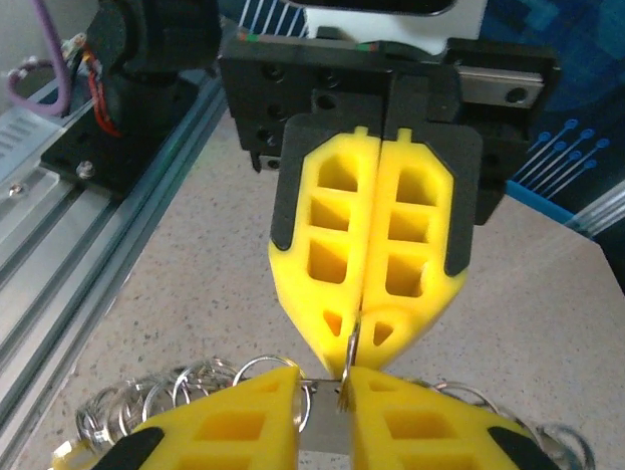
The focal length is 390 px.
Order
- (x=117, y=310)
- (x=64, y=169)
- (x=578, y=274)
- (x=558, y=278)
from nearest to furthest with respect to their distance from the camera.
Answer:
(x=117, y=310) → (x=64, y=169) → (x=558, y=278) → (x=578, y=274)

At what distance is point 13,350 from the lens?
0.785 ft

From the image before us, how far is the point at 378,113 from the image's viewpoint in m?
0.107

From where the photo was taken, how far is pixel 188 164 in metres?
0.395

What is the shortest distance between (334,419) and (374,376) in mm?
25

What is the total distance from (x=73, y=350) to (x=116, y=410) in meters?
0.051

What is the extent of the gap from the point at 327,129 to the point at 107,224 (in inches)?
10.72

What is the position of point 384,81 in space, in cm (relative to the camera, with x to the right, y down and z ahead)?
(2.0, -4.3, 11.1)

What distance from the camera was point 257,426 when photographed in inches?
2.74

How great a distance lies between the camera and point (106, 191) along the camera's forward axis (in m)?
0.326

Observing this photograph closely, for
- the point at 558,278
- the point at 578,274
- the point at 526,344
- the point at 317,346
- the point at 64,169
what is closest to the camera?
the point at 317,346

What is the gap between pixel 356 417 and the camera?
2.76 inches

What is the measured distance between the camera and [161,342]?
0.914 feet

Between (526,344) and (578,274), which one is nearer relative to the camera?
(526,344)

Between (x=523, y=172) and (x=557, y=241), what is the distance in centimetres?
14.8

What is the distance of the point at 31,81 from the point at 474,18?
406 millimetres

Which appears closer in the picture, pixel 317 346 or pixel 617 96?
pixel 317 346

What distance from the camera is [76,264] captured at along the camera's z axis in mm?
287

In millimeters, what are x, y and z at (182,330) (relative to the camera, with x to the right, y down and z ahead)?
(-97, 71, 291)

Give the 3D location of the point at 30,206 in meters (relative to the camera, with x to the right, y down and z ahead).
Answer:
(-0.214, -0.022, 0.297)

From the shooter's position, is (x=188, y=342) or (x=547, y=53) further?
(x=188, y=342)

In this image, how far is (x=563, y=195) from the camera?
2.463 ft

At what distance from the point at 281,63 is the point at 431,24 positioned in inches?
2.04
